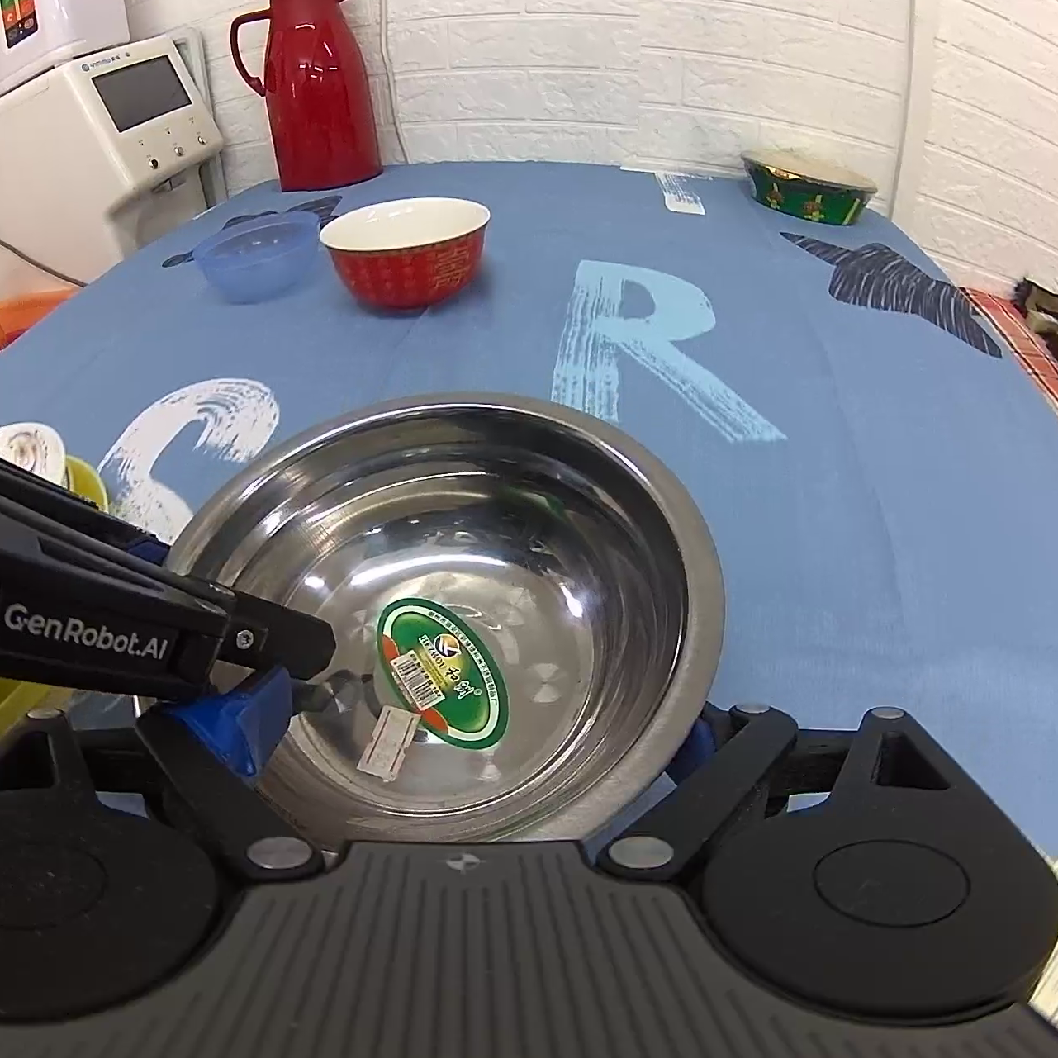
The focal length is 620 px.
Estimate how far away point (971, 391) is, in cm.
28.5
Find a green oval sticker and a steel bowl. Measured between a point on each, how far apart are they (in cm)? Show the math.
Green oval sticker: at (440, 668), depth ≈ 15.7 cm
Steel bowl: at (532, 523), depth ≈ 17.0 cm
Difference across the image ≈ 4.5 cm
Depth difference = 17.0 - 15.7 = 1.3 cm
Total distance = √(difference across the image² + depth difference²) = √(4.5² + 1.3²) = 4.7 cm
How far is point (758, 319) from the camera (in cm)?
34.8
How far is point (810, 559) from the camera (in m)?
0.210
